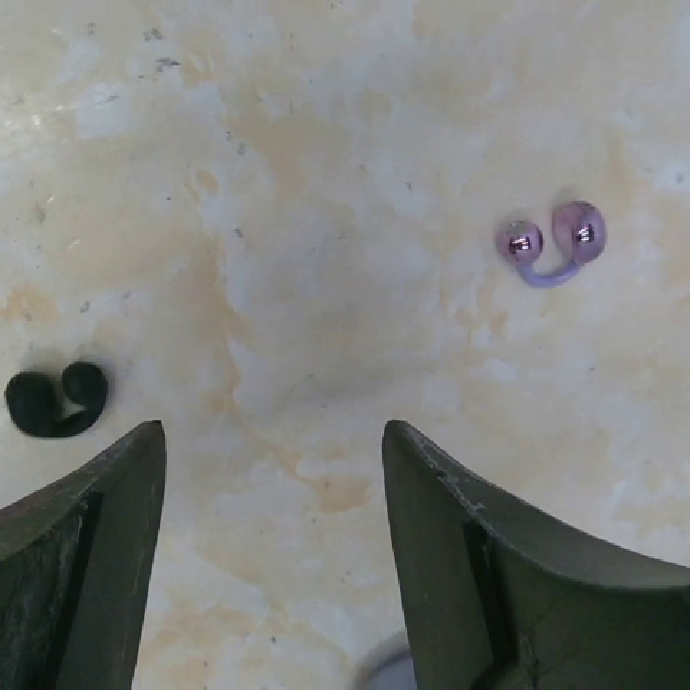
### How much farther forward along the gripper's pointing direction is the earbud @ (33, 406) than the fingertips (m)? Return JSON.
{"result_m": 0.017}

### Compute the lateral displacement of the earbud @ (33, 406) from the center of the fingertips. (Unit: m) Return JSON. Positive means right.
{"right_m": -0.066}

